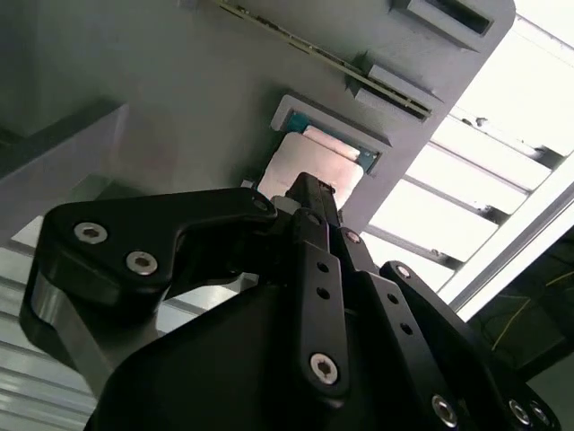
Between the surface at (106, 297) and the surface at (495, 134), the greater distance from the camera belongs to the surface at (495, 134).
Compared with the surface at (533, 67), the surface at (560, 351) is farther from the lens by 129.4 centimetres.
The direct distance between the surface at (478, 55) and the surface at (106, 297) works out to 17.0 centimetres.
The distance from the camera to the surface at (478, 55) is 15.4 centimetres.
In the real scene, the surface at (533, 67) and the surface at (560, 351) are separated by 177.2 centimetres, point to point.
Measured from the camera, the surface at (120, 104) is 17.4 centimetres away.
